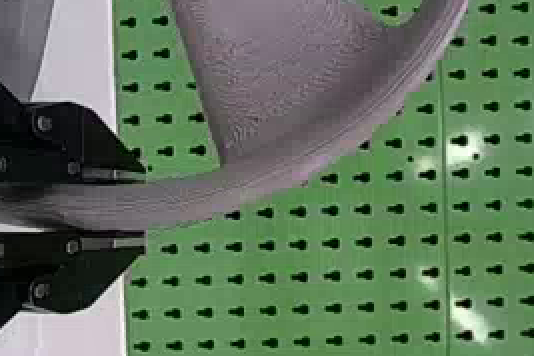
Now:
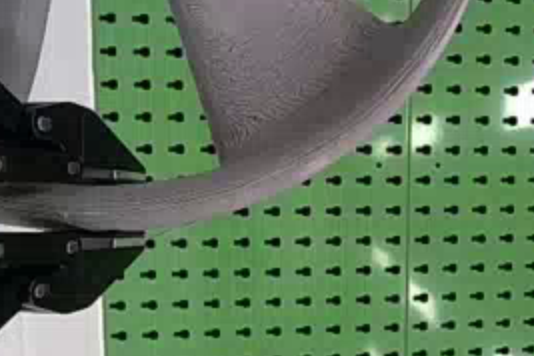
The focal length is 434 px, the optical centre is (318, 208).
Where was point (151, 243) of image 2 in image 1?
[173, 247]
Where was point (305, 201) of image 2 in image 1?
[331, 204]
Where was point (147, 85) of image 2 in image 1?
[167, 87]
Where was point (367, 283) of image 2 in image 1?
[402, 287]
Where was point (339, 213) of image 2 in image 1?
[368, 216]
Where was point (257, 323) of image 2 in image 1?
[284, 332]
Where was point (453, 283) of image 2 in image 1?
[499, 286]
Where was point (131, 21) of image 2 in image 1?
[151, 24]
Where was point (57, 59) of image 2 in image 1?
[74, 60]
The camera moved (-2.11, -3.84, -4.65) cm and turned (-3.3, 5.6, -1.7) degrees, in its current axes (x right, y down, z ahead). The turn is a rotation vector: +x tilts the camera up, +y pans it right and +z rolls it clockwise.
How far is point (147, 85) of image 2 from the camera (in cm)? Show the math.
Match in image 1: (167, 87)
Lens distortion: small
Corrected for the turn = (167, 87) rotated by (3.3, -5.6, 1.7) degrees = (119, 49)
Disparity in y = 49 - 85 = -36 px
Pixels from centre = 49 - 208 = -159 px
Depth = (focal length · move down - pixels from centre · move ahead) / disparity = (434 · (-3.84) - (-159) · (-4.65)) / (-36) = (-1666.56 - 739.35) / (-36) = -2405.91 / (-36) = 66.8 cm
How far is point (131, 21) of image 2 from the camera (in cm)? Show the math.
Match in image 1: (151, 24)
Lens distortion: small
Corrected for the turn = (151, 24) rotated by (3.3, -5.6, 1.7) degrees = (101, -21)
Disparity in y = -21 - 21 = -42 px
Pixels from centre = -21 - 208 = -229 px
Depth = (focal length · move down - pixels from centre · move ahead) / disparity = (434 · (-3.84) - (-229) · (-4.65)) / (-42) = (-1666.56 - 1064.85) / (-42) = -2731.41 / (-42) = 65.0 cm
